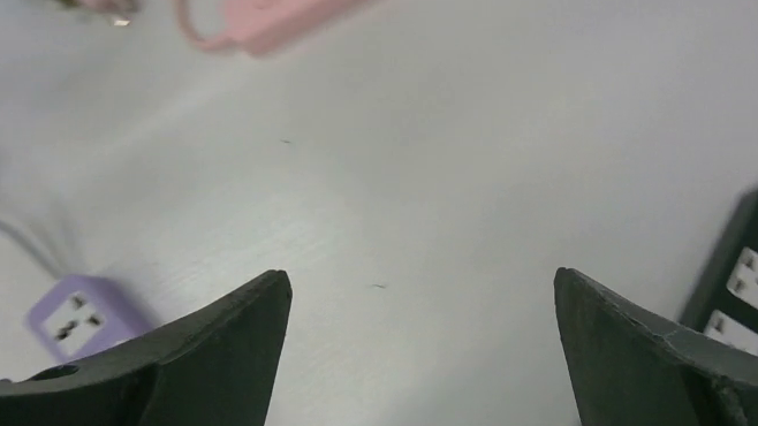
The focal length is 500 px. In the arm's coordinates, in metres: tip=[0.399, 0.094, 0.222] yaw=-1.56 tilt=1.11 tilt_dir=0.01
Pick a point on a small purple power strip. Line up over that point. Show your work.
Small purple power strip: at (83, 320)
Going straight down, the gripper lands at: (427, 309)
Gap right in the picture ~ -0.238 m
Gap up in the picture ~ -0.007 m
Picture right, in the arm's axes = (cos(yaw), sin(yaw)) = (cos(-1.56), sin(-1.56)) = (0.011, -1.000)
Picture up, in the arm's axes = (-sin(yaw), cos(yaw)) = (1.000, 0.011)
Move = gap right * picture right + gap up * picture up = -0.238 * (0.011, -1.000) + (-0.007) * (1.000, 0.011) = (-0.010, 0.238) m
New position = tip + move = (0.399, 0.094) + (-0.010, 0.238) = (0.389, 0.332) m
Distance to move = sqrt((-0.010)**2 + 0.238**2) = 0.238 m
Lined up to begin with (within 0.02 m)? 0.238 >= 0.02, so no
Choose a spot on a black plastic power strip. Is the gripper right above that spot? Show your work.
Black plastic power strip: at (741, 301)
Going straight down, the gripper lands at: (427, 309)
Gap right in the picture ~ 0.204 m
Gap up in the picture ~ 0.003 m
Picture right, in the arm's axes = (cos(yaw), sin(yaw)) = (cos(-1.56), sin(-1.56)) = (0.011, -1.000)
Picture up, in the arm's axes = (-sin(yaw), cos(yaw)) = (1.000, 0.011)
Move = gap right * picture right + gap up * picture up = 0.204 * (0.011, -1.000) + 0.003 * (1.000, 0.011) = (0.005, -0.204) m
New position = tip + move = (0.399, 0.094) + (0.005, -0.204) = (0.404, -0.110) m
Distance to move = sqrt(0.005**2 + (-0.204)**2) = 0.204 m
Lined up (within 0.02 m)? 0.204 >= 0.02, so no
